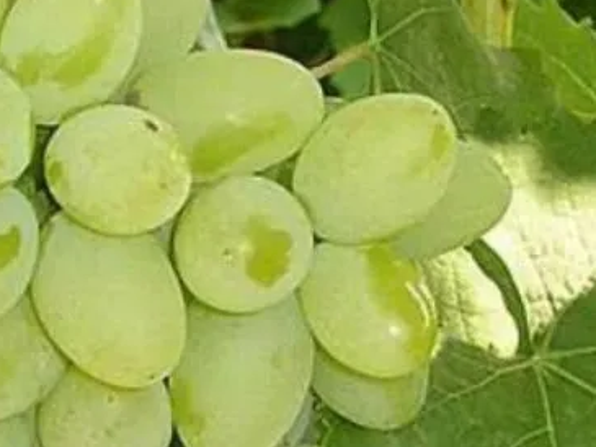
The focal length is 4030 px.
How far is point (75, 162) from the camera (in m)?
0.58
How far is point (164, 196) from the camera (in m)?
0.58
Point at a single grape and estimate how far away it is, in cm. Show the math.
Location: (234, 108)
Endpoints: (131, 97), (320, 118)
Size in the image = sqrt((320 - 131)^2 + (118 - 97)^2) = 190 px
Physical size: about 2.8 cm
Distance = focal length * physical size / size in the image = 4030 * 2.8 / 190 = 59.4 cm
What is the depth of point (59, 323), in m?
0.59
